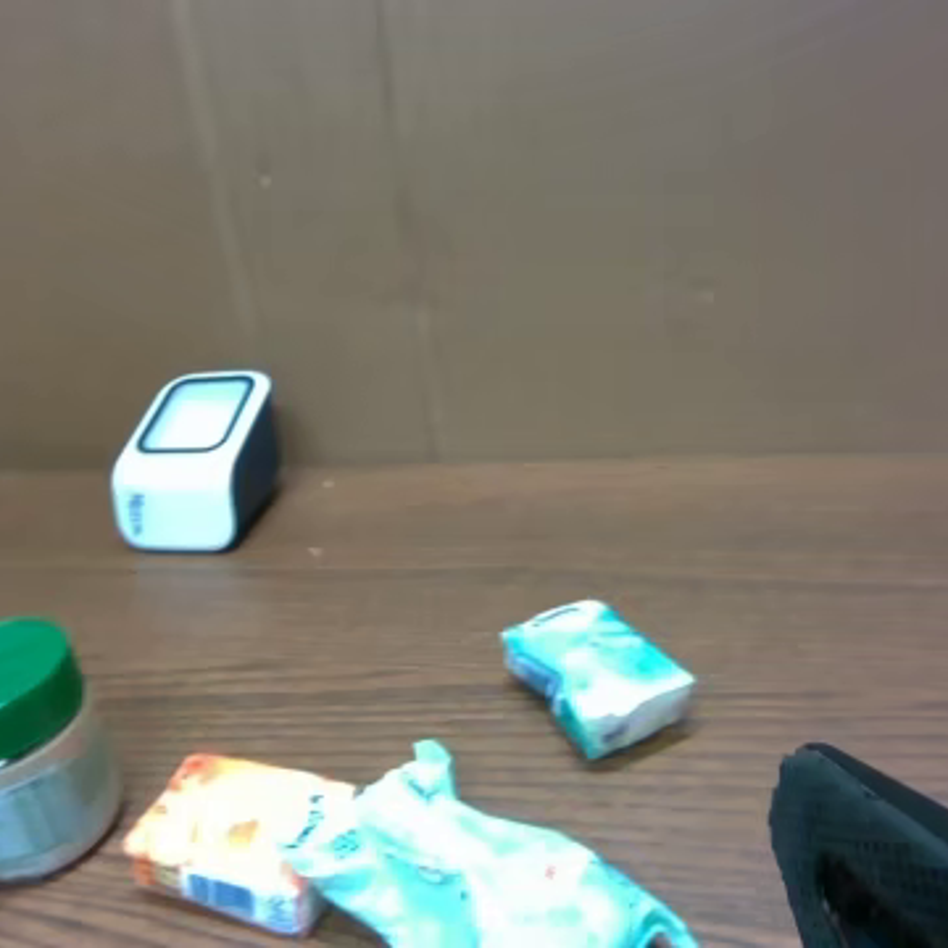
Range to the packet at pixel <614, 685>? Report lengths in m. Round it. Return JSON.
Answer:
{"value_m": 0.35}
For a two-finger grasp, how wide is the packet at pixel <614, 685>? Report lengths in m. Round it. Return JSON.
Answer:
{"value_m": 0.07}
